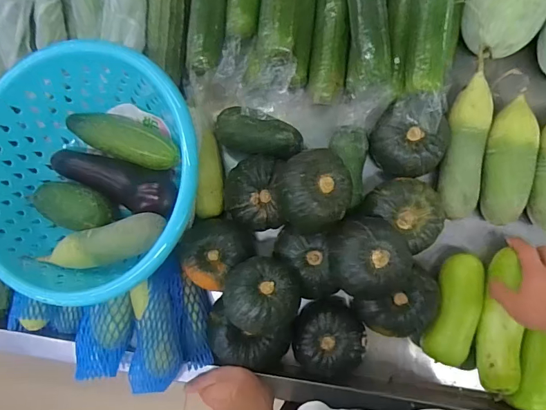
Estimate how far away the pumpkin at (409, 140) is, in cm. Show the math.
Opposite edges: (410, 95), (410, 178)
Physical size ≈ 11.6 cm
Apparent size = 178 - 95 = 83 px
Focal length ≈ 410 px
Distance from the camera = focal length × physical size / apparent size = 410 × 11.6 / 83 = 57.3 cm
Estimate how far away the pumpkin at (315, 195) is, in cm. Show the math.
Opposite edges: (314, 148), (314, 232)
Physical size ≈ 11.1 cm
Apparent size = 232 - 148 = 84 px
Distance from the camera = focal length × physical size / apparent size = 410 × 11.1 / 84 = 54.2 cm
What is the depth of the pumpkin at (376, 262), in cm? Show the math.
Opposite edges: (330, 257), (412, 257)
Physical size ≈ 10.9 cm
Apparent size = 412 - 330 = 82 px
Distance from the camera = focal length × physical size / apparent size = 410 × 10.9 / 82 = 54.5 cm
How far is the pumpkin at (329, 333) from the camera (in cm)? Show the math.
Opposite edges: (332, 296), (332, 380)
Physical size ≈ 12.8 cm
Apparent size = 380 - 296 = 84 px
Distance from the camera = focal length × physical size / apparent size = 410 × 12.8 / 84 = 62.5 cm
